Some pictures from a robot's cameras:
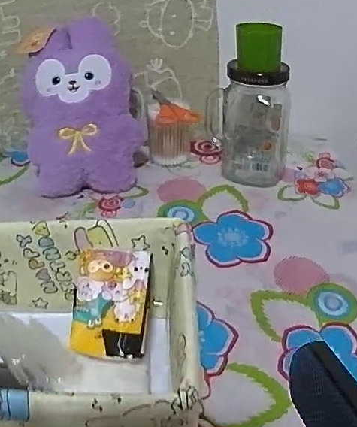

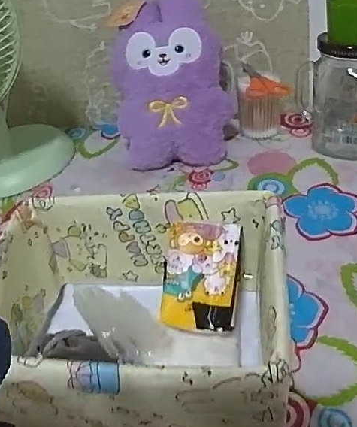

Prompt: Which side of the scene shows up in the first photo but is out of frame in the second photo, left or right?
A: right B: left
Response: A

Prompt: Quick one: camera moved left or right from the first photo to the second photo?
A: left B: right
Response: A

